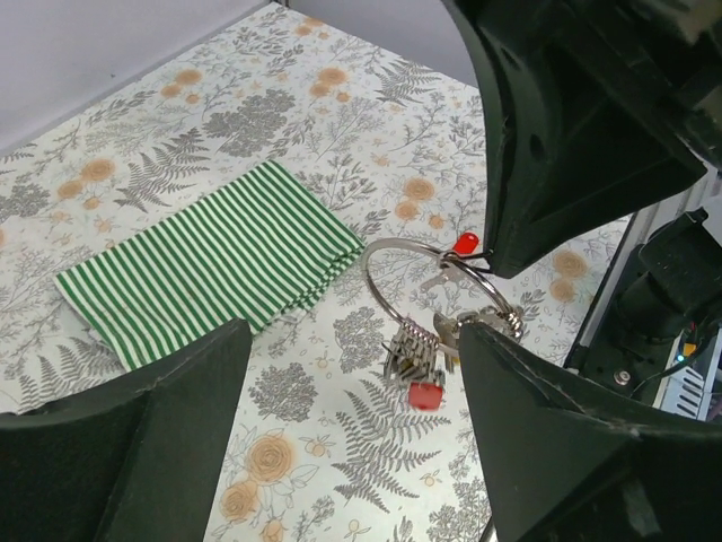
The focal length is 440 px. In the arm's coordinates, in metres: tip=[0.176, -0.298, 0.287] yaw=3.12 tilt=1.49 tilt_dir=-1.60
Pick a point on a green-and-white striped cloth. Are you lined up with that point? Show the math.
Green-and-white striped cloth: at (254, 253)
Going straight down, the gripper lands at: (337, 482)
Gap right in the picture ≈ -0.100 m
Gap up in the picture ≈ 0.229 m
Picture right, in the arm's axes = (cos(yaw), sin(yaw)) = (cos(3.12), sin(3.12)) = (-1.000, 0.022)
Picture up, in the arm's axes = (-sin(yaw), cos(yaw)) = (-0.022, -1.000)
Move = gap right * picture right + gap up * picture up = -0.100 * (-1.000, 0.022) + 0.229 * (-0.022, -1.000) = (0.095, -0.231) m
Target = tip + move = (0.176, -0.298) + (0.095, -0.231) = (0.271, -0.529) m
Distance to move = sqrt(0.095^2 + (-0.231)^2) = 0.250 m
Lined up (within 0.02 m)? 0.250 >= 0.02, so no
